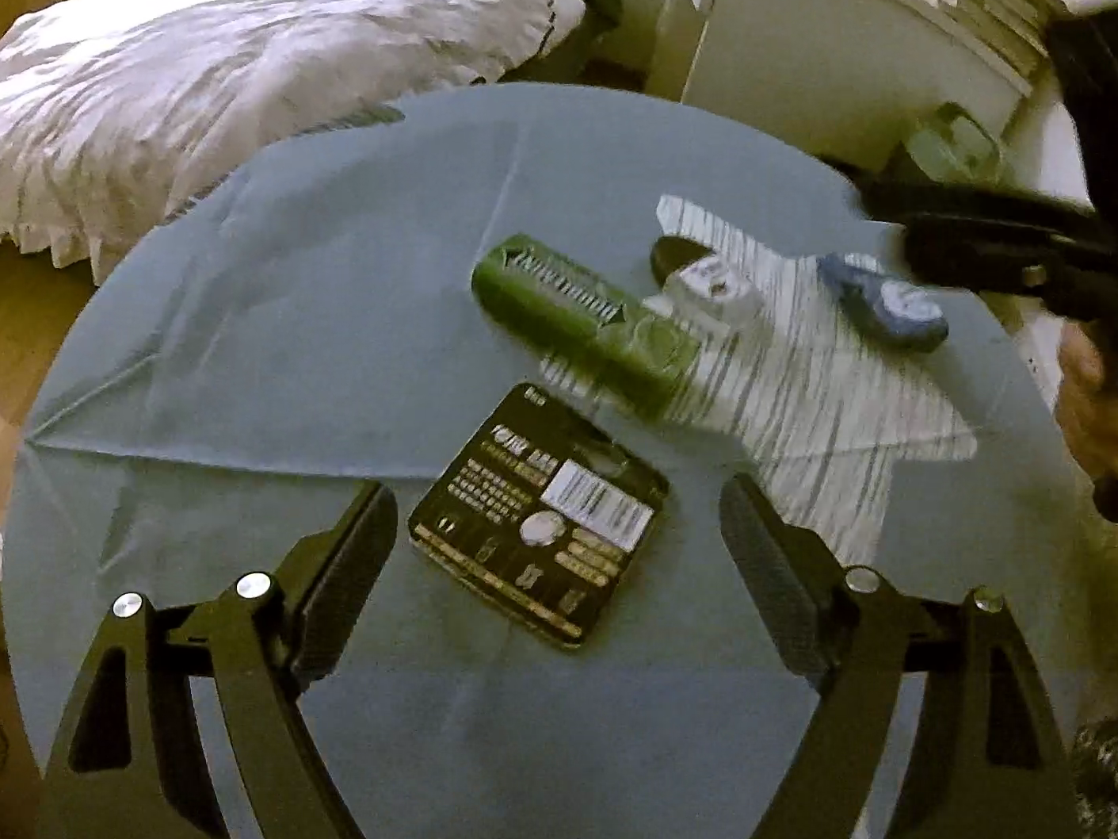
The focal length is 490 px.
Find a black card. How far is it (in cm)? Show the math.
Position in the image: (544, 509)
Opposite edges: (459, 453), (623, 573)
Size in the image = sqrt((623 - 459)^2 + (573 - 453)^2) = 203 px
Physical size ≈ 5.9 cm
Distance from the camera = focal length * physical size / size in the image = 490 * 5.9 / 203 = 14.2 cm
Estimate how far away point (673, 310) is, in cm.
19.4
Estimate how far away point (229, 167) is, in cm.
34.1
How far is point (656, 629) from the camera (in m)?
0.121
